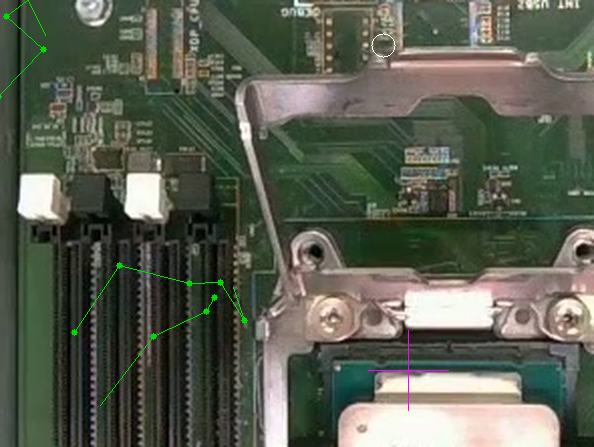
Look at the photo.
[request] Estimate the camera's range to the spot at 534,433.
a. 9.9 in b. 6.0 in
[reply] b
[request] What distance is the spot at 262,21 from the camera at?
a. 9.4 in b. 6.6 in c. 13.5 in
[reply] b
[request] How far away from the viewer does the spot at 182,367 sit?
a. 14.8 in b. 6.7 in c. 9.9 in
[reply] b
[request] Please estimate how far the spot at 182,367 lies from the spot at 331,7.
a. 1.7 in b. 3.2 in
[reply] b
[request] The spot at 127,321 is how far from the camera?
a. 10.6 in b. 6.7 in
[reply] b
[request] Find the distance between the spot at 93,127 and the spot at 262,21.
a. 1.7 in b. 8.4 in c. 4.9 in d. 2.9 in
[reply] a
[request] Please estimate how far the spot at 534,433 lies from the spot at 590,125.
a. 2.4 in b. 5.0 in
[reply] a
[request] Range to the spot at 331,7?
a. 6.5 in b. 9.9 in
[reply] a
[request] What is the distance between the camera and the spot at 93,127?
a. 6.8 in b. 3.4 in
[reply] a
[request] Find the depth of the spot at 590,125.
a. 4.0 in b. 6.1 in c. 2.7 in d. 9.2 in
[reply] b
